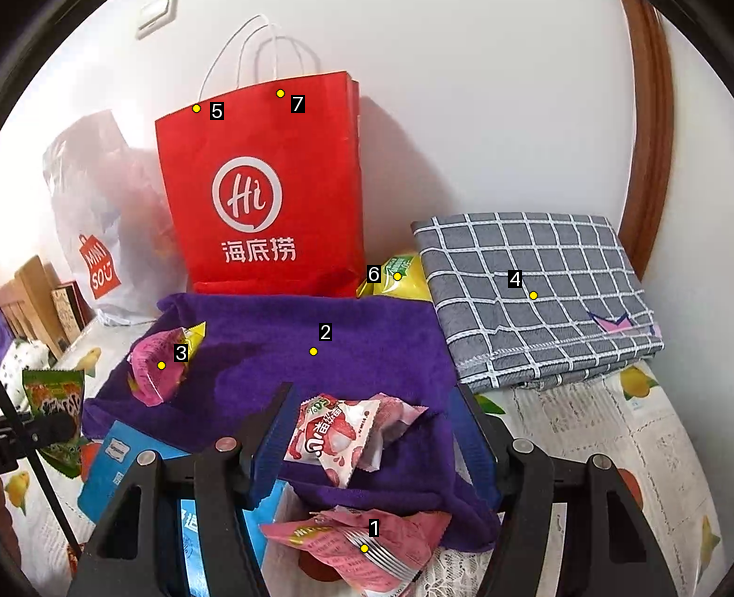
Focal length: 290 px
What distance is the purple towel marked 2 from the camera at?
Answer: 11.3 in
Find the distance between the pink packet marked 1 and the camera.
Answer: 3.6 in
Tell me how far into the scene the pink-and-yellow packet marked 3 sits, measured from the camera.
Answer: 8.1 in
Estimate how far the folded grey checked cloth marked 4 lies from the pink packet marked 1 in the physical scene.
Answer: 11.7 in
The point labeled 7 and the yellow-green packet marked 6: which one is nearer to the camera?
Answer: The point labeled 7
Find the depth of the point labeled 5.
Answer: 8.4 in
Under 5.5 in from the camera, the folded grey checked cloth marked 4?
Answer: No
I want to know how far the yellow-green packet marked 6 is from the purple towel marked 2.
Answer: 4.9 in
